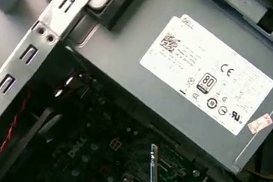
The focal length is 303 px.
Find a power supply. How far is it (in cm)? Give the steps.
Pixel: (220, 84)
Edge pixels: (127, 10), (272, 127)
Size in the image = sqrt((272 - 127)**2 + (127 - 10)**2) = 186 px
Actual size ~ 11.8 cm
Distance = focal length * actual size / size in the image = 303 * 11.8 / 186 = 19.2 cm
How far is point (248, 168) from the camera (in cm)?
31.1
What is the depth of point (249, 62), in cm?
19.1
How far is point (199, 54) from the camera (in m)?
0.191
